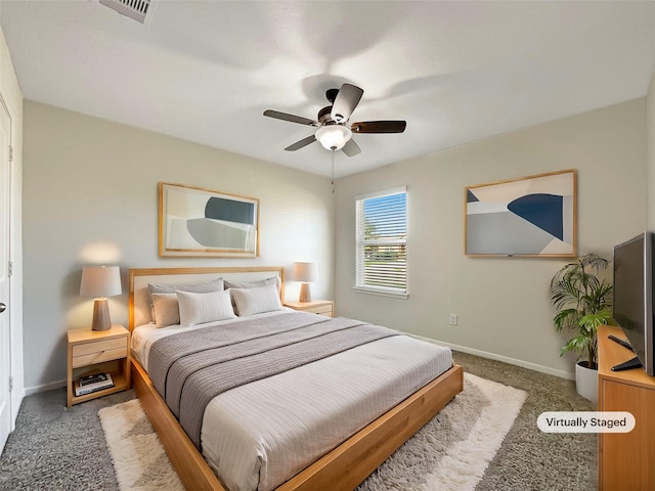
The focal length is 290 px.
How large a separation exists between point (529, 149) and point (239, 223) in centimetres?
337

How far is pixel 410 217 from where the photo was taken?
4023 millimetres

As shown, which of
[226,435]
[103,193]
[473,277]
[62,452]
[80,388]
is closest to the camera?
[226,435]

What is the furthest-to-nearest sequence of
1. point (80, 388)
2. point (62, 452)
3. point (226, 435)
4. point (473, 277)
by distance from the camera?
point (473, 277) → point (80, 388) → point (62, 452) → point (226, 435)

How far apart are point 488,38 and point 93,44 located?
2.43 m

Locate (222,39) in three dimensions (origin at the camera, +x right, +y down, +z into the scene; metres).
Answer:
(-0.64, -1.26, 1.79)

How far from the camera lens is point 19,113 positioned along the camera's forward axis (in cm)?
235

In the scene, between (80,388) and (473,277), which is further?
(473,277)

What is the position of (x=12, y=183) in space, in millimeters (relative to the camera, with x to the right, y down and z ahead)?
(-2225, -438, 2082)

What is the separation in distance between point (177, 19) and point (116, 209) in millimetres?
2015

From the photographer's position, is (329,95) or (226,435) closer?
(226,435)

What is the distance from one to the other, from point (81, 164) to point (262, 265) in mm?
2181

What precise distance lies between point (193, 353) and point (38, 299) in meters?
1.66

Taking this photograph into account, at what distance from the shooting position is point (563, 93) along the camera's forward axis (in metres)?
2.37

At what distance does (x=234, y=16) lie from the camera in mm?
1629

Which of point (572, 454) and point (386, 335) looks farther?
point (386, 335)

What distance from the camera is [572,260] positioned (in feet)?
9.05

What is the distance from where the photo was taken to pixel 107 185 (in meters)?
2.89

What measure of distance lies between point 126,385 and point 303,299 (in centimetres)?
223

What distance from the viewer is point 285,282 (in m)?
4.29

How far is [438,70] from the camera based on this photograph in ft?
6.81

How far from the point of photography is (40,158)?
2.55m

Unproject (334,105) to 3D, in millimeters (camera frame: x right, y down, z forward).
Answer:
(46, -973, 2051)
